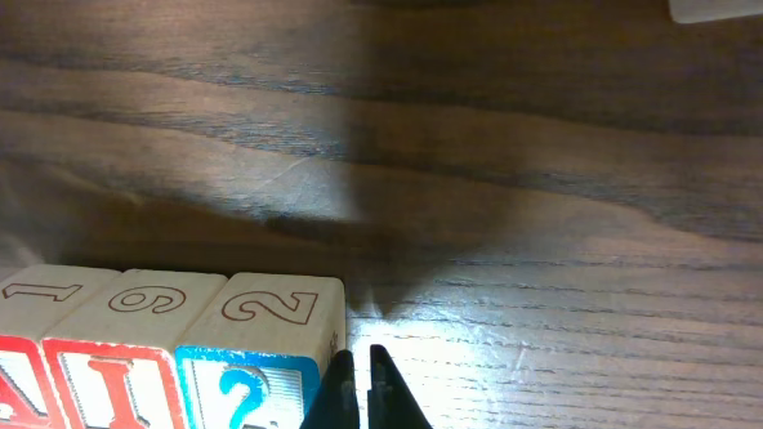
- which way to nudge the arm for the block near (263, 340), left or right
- left
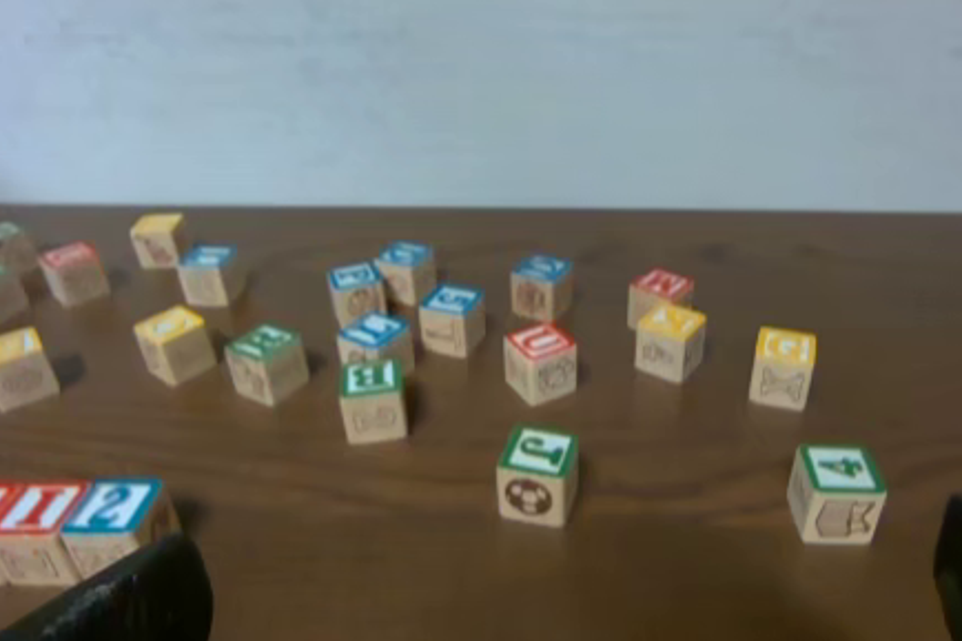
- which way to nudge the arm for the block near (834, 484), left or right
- right
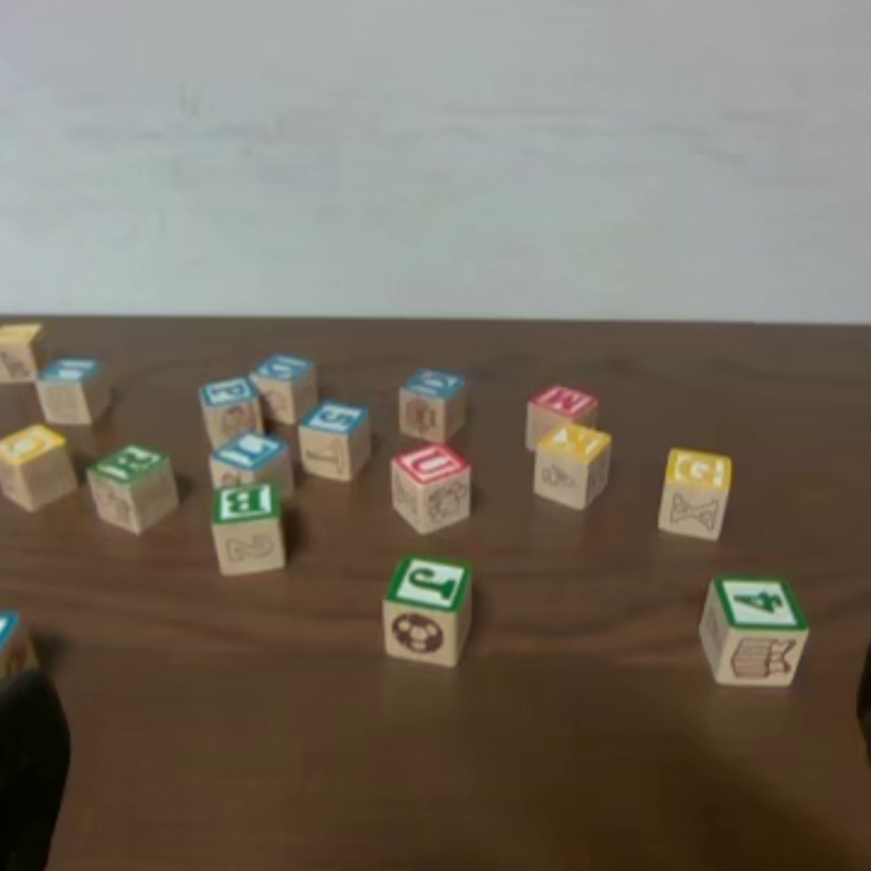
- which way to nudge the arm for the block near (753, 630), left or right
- right
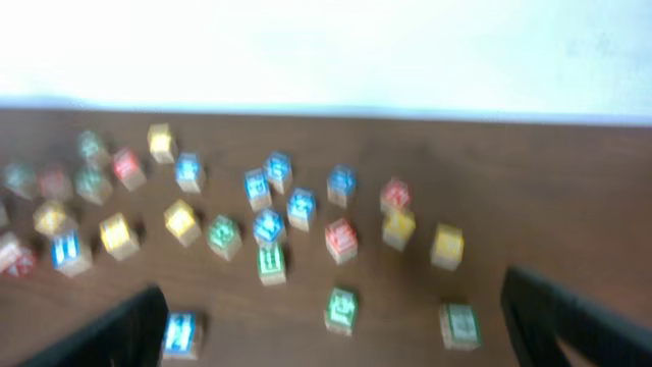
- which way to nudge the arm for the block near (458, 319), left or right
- right
